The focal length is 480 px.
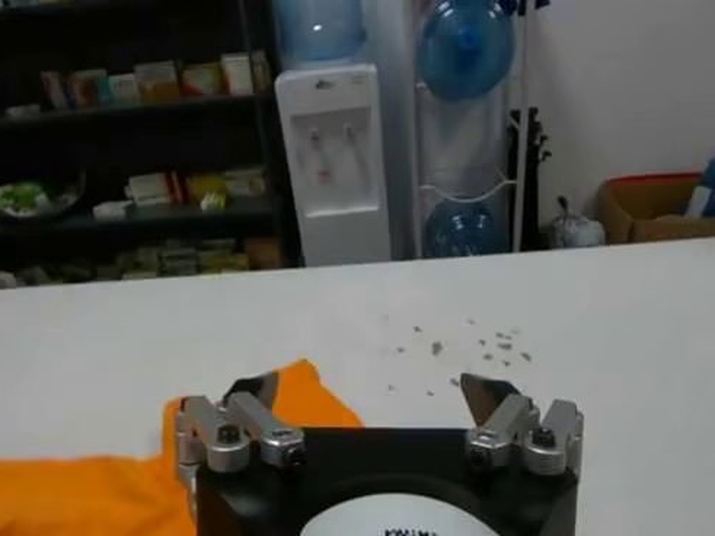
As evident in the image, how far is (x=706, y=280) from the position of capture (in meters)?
0.437

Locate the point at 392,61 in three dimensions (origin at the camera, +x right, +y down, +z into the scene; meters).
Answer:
(0.121, -0.722, 1.674)

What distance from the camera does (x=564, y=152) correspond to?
1.812m

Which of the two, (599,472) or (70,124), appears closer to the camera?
(599,472)

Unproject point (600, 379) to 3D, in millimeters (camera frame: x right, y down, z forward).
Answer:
(176, 81, 347)

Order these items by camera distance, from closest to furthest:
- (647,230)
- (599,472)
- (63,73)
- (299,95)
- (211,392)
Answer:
(599,472), (211,392), (299,95), (647,230), (63,73)

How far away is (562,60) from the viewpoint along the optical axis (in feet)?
5.446

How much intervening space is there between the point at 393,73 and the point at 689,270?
143.1 centimetres

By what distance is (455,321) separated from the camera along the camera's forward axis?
0.425 m

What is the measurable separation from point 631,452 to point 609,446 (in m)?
0.012

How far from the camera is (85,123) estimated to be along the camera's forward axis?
5.870ft

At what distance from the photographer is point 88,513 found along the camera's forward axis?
29.0cm

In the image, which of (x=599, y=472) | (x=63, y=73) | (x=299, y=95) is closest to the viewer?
(x=599, y=472)

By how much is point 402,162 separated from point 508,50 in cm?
63.1

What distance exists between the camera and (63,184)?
74.09 inches

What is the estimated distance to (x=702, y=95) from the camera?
66.75 inches

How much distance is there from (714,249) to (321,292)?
0.399m

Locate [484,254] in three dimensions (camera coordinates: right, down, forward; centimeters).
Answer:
(43.6, -4.8, 165.9)

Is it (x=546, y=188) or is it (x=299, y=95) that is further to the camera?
(x=546, y=188)

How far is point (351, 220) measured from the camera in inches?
61.80

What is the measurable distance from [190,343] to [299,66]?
1214mm

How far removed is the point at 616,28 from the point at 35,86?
2090 mm

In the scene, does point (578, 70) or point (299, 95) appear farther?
point (578, 70)
